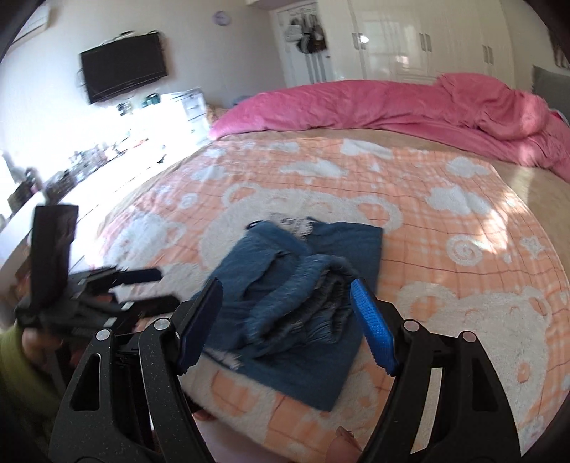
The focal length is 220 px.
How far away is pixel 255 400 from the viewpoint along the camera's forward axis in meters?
0.159

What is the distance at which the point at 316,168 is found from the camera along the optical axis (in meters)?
0.506

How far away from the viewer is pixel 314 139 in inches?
26.02

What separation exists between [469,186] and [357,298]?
44.5 cm

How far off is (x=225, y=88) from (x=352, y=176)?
240.5 centimetres

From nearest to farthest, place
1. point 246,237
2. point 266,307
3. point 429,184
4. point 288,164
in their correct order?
point 266,307 < point 246,237 < point 429,184 < point 288,164

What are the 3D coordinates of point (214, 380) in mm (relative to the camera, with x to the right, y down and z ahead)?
(-74, 165, 182)

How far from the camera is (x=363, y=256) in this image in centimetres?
24.5

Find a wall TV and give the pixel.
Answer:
(123, 74)

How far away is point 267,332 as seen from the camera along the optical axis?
6.54 inches

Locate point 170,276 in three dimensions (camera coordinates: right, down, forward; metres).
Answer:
(-0.181, 0.079, 0.309)

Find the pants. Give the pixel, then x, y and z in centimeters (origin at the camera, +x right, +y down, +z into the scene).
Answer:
[303, 295], at (1.5, 5.8, 17.5)

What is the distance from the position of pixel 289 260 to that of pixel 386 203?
22.3cm

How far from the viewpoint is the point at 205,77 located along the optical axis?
1.834m

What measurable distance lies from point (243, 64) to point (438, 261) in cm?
302.4

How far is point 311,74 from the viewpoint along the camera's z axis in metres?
2.872

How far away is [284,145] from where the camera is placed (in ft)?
2.263

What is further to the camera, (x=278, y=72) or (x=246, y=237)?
(x=278, y=72)

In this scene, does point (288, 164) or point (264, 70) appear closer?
point (288, 164)
